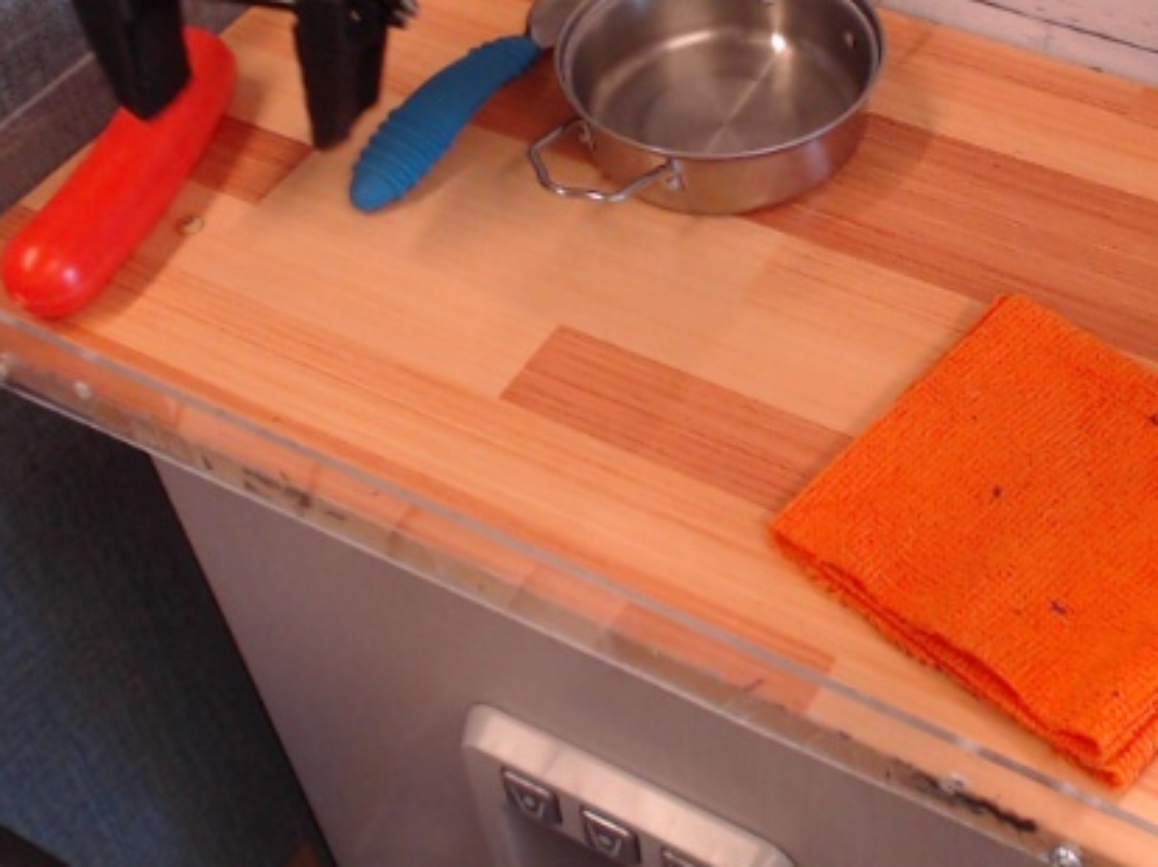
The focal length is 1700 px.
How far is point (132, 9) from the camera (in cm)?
45.7
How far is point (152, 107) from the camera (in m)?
0.47
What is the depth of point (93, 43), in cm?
45.6
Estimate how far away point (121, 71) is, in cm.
46.1
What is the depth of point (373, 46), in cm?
46.6
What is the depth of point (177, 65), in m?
0.48
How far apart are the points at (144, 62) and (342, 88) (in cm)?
6.3
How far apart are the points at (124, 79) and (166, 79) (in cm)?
1.7
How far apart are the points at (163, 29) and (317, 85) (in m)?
0.06
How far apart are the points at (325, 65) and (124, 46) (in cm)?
5.9
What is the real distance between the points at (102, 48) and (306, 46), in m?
0.06
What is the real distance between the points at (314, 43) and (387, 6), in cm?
2.1
